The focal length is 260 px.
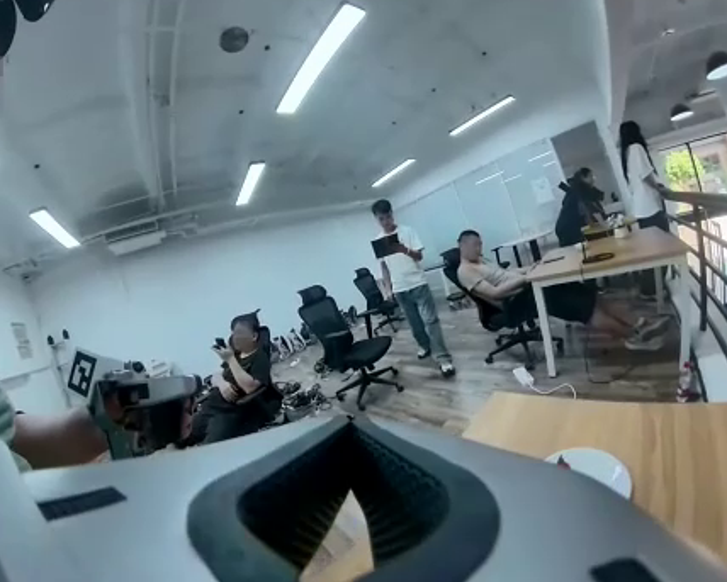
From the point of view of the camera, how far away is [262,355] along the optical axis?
5.706 feet

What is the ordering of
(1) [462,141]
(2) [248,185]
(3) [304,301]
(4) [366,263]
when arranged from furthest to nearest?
(4) [366,263] → (1) [462,141] → (2) [248,185] → (3) [304,301]

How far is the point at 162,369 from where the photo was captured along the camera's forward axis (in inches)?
139.08

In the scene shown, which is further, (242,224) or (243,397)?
(242,224)

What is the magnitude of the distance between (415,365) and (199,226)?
4216mm

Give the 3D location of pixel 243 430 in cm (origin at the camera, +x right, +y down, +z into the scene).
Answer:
(-77.0, 90.3, 144.4)

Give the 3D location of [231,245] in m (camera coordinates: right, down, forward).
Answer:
(-2.536, -0.896, 4.590)

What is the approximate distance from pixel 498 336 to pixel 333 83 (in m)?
3.720

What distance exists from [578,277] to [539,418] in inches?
50.73

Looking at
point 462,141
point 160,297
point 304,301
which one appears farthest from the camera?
point 462,141

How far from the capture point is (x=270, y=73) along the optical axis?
2.342 m

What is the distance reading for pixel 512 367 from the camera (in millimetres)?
1901

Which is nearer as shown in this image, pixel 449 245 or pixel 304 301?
pixel 304 301

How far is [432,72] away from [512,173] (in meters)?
2.363

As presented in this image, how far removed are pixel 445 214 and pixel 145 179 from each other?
5.582m

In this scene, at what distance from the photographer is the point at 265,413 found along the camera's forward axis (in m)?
1.579

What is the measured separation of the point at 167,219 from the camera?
11.905 feet

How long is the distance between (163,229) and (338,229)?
3627 mm

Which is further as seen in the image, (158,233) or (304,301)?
(158,233)

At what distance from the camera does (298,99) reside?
1.952 meters

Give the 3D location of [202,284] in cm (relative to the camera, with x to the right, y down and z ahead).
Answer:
(-292.7, -13.3, 422.2)

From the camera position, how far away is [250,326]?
1.808m

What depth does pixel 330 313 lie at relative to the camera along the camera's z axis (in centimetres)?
252.5
